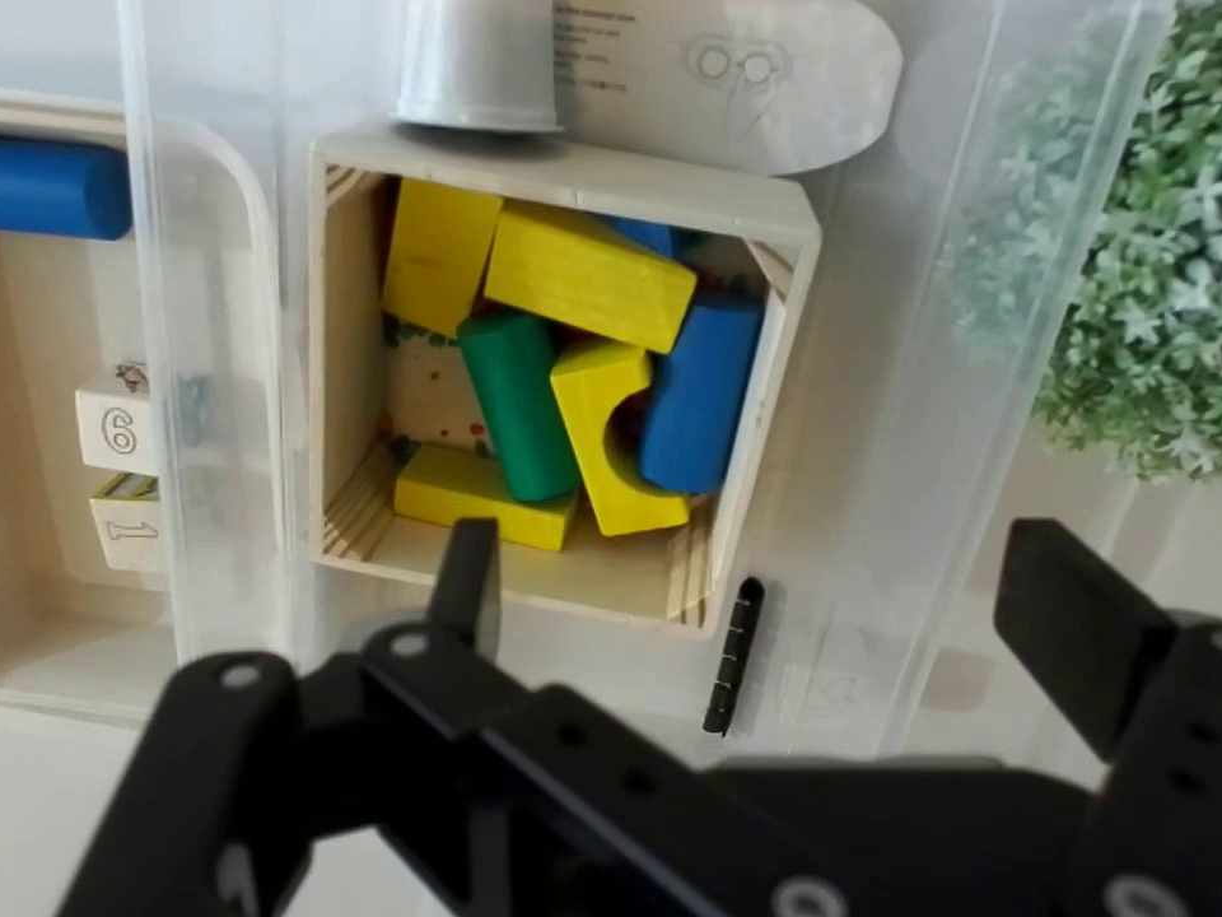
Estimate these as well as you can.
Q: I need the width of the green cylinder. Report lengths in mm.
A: I'd put it at 23mm.
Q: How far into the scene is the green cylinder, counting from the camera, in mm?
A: Roughly 286mm from the viewpoint.
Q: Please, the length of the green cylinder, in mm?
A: It's about 64mm long.
